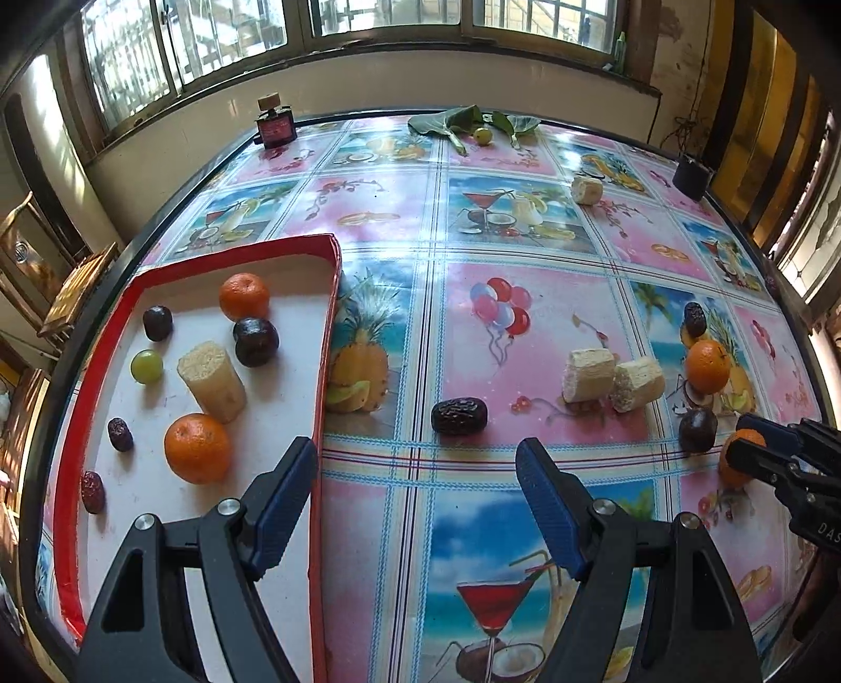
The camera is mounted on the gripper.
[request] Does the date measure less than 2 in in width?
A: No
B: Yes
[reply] B
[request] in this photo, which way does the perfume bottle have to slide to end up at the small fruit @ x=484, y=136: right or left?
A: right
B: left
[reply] A
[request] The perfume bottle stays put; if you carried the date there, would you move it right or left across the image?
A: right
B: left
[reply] B
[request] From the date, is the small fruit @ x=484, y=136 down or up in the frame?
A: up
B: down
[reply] A
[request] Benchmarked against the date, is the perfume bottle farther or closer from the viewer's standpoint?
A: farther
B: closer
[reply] A
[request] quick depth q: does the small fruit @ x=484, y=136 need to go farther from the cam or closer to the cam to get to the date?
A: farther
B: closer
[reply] B
